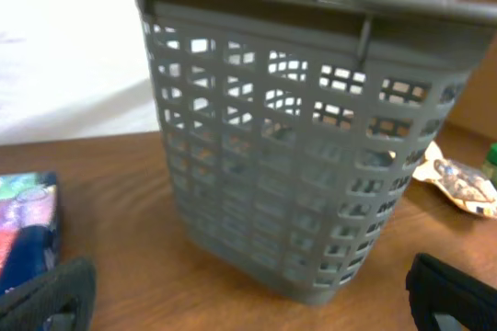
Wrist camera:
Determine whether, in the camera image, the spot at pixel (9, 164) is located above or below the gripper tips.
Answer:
above
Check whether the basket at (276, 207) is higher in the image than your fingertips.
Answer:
yes
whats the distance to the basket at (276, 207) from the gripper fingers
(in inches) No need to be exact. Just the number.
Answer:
6
